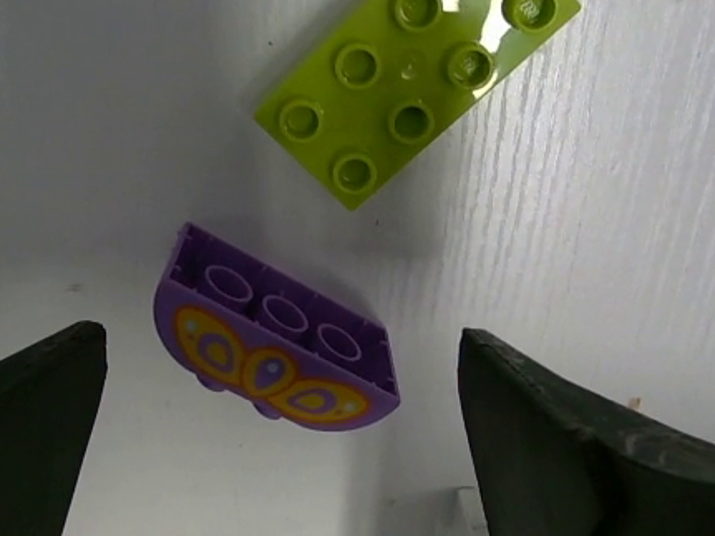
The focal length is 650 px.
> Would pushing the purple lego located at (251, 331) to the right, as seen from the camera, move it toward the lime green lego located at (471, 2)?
yes
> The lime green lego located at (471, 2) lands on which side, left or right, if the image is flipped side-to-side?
left
